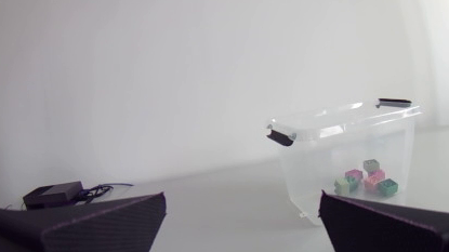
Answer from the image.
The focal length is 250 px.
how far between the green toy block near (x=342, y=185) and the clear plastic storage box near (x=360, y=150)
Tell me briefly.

Roughly 0.067m.

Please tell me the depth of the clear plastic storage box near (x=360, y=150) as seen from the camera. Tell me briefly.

About 0.371m.

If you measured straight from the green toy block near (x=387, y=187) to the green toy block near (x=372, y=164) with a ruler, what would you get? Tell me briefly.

Best guess: 0.081m.

